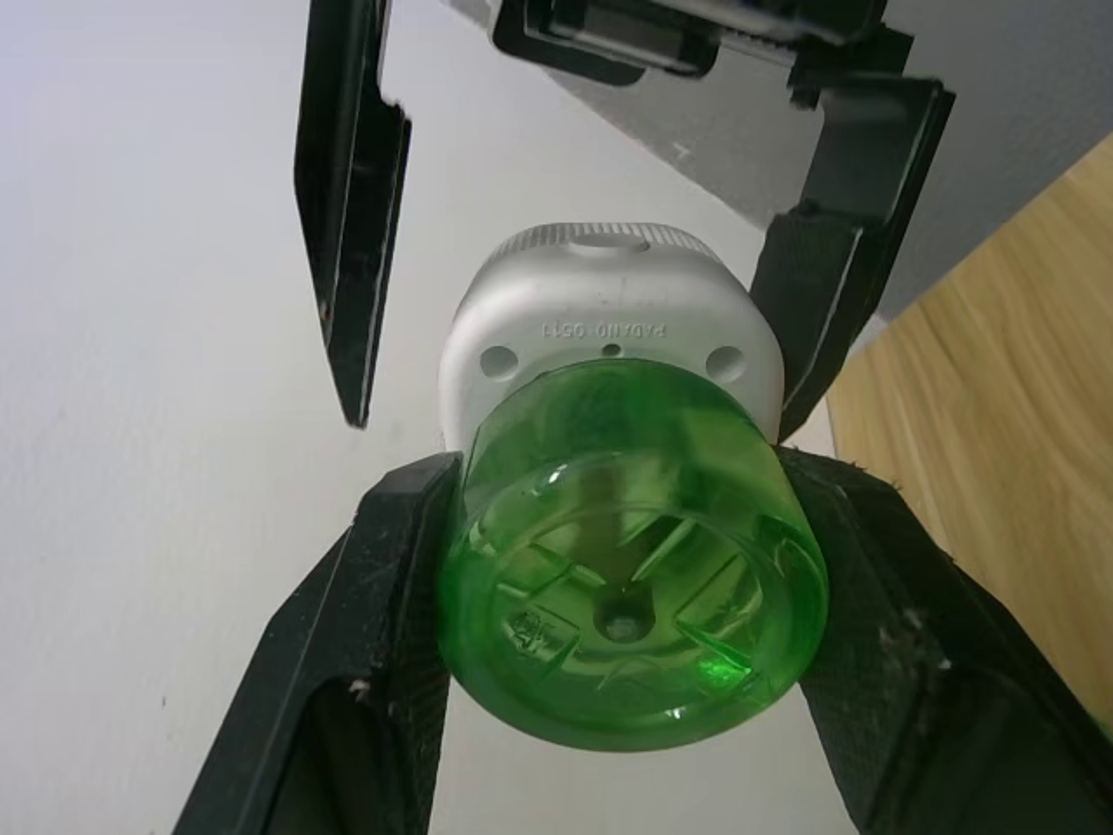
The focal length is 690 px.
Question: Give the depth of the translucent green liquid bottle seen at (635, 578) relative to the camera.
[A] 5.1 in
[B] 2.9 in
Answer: [B] 2.9 in

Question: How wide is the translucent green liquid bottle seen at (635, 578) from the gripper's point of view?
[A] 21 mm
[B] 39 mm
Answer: [B] 39 mm

